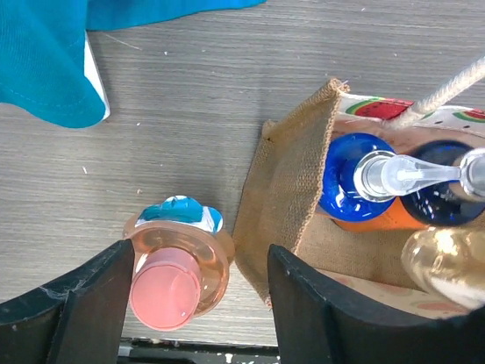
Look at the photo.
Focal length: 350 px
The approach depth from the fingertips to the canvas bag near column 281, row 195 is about 7.9 centimetres.
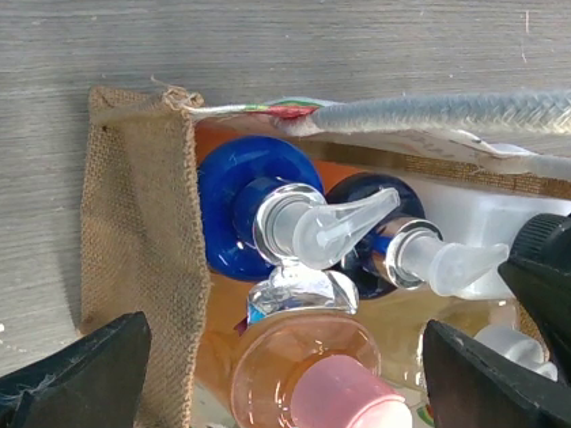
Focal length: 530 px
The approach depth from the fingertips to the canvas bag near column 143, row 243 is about 7.4 centimetres.
